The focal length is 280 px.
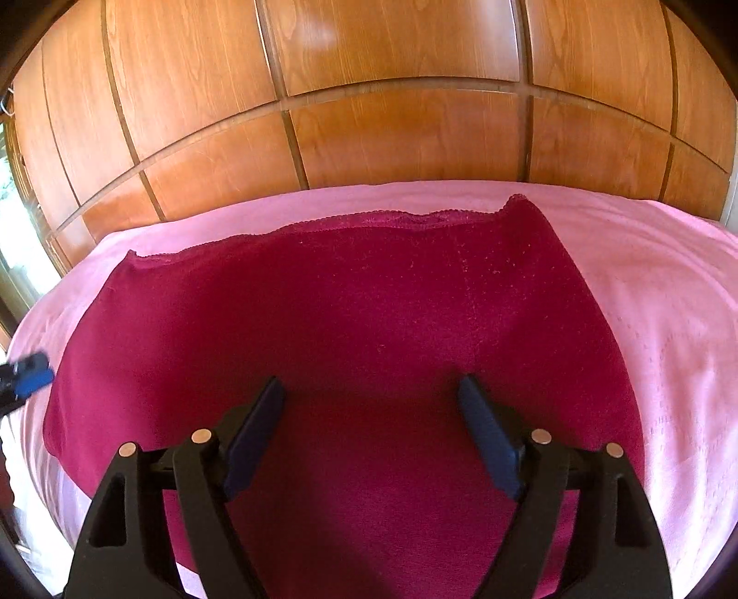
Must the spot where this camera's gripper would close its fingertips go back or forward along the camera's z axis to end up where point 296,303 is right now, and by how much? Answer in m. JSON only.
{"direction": "forward", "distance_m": 0.027}

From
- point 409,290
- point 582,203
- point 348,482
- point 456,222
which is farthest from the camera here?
point 582,203

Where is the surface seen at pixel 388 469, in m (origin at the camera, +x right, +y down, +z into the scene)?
(0.008, 0.065, 0.100)

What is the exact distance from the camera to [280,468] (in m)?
0.104

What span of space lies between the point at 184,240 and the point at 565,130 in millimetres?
640

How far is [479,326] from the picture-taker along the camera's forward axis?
0.132m

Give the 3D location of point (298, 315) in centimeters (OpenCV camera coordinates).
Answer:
(-3.8, 0.5, 15.1)

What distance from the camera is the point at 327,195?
0.385 metres

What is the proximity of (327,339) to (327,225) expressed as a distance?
0.092 m

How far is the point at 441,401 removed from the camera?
0.115 m

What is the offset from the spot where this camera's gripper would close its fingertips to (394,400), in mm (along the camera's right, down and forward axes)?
(10, 4, -11)

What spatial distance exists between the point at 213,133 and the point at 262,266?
1.381ft

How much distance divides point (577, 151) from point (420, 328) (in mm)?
491

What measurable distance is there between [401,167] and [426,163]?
0.042 metres

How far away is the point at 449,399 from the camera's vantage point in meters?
0.115

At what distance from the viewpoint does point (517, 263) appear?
0.153 m

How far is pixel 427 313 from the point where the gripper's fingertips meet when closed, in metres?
0.045

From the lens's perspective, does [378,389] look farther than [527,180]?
No

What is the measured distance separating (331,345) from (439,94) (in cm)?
41.5

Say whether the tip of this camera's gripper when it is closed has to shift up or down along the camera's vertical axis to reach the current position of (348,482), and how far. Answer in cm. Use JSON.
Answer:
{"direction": "down", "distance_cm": 3.4}

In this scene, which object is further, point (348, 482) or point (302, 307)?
point (302, 307)

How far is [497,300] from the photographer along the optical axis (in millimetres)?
139

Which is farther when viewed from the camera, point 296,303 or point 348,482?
point 296,303

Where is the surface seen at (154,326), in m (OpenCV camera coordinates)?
(-0.159, 0.015, 0.167)

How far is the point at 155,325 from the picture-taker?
0.167 meters

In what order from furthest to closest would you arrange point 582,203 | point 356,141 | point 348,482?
point 356,141 > point 582,203 > point 348,482

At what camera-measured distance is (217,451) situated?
6.7 cm
